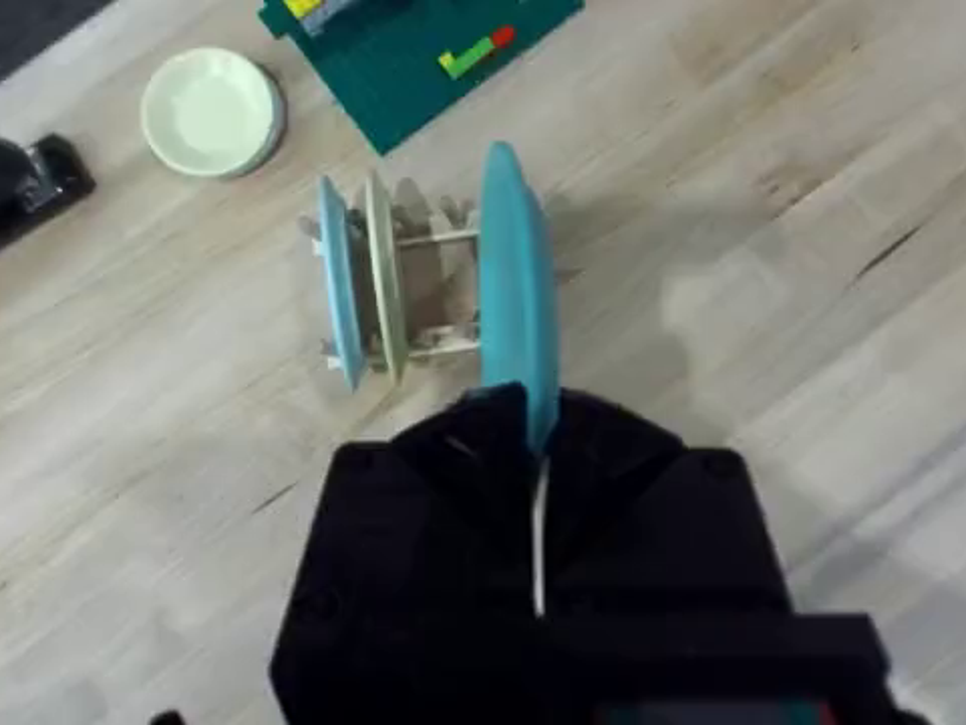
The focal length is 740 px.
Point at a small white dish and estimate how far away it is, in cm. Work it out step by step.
Position in the image: (214, 111)
Endpoints: (139, 112), (286, 112)
Apparent span = 286 - 139 = 147 px
True span ~ 8.6 cm
Depth = focal length * true span / apparent span = 740 * 8.6 / 147 = 43.3 cm
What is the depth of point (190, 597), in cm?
45.1
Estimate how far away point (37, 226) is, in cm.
46.0
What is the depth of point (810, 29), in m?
0.46
